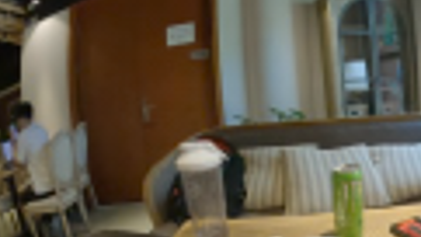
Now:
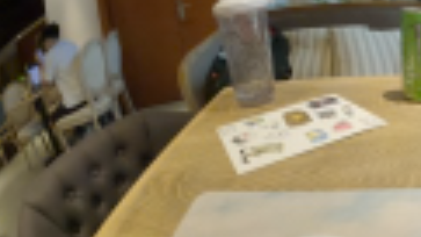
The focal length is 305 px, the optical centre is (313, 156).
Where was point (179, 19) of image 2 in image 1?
[143, 120]
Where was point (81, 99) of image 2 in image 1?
[50, 188]
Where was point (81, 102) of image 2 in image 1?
[50, 191]
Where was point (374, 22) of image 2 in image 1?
[323, 141]
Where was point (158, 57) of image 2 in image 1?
[122, 155]
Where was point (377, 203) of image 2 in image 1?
out of view
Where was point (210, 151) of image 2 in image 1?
out of view
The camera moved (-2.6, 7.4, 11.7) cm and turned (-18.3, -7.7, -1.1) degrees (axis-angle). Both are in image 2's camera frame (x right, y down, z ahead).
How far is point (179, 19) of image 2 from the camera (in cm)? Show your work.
Same point in image 1: (143, 120)
Lens distortion: too large to triangulate
Depth by eye ≈ 275.5 cm
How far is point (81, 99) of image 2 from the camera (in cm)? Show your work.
Same point in image 1: (50, 188)
Lens distortion: too large to triangulate
Depth by eye ≈ 194.2 cm
